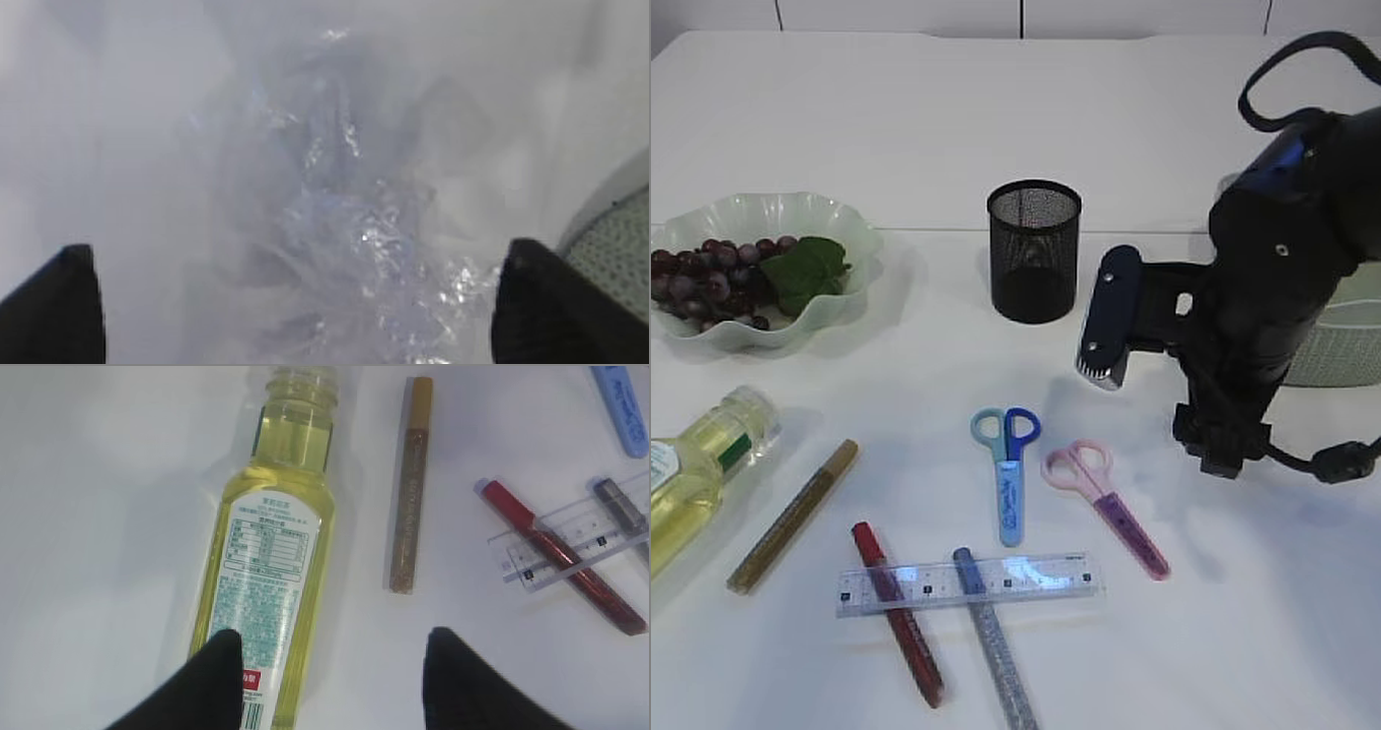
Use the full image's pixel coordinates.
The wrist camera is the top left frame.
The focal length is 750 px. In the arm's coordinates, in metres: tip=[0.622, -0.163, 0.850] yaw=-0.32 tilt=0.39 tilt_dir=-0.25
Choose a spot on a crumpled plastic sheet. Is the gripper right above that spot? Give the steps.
Crumpled plastic sheet: at (339, 225)
Spot straight below the gripper: (196, 127)
Gap right in the image: about 0.035 m
Gap up in the image: about -0.032 m
Image right, in the arm's axes = (cos(yaw), sin(yaw)) = (cos(-0.32), sin(-0.32)) = (0.949, -0.315)
Image up, in the arm's axes = (-sin(yaw), cos(yaw)) = (0.315, 0.949)
Move = gap right * image right + gap up * image up = 0.035 * (0.949, -0.315) + (-0.032) * (0.315, 0.949) = (0.023, -0.041) m
Target = tip + move = (0.622, -0.163) + (0.023, -0.041) = (0.645, -0.204) m
Distance to move = sqrt(0.023^2 + (-0.041)^2) = 0.047 m
Lined up (within 0.02 m)? 0.047 >= 0.02, so no
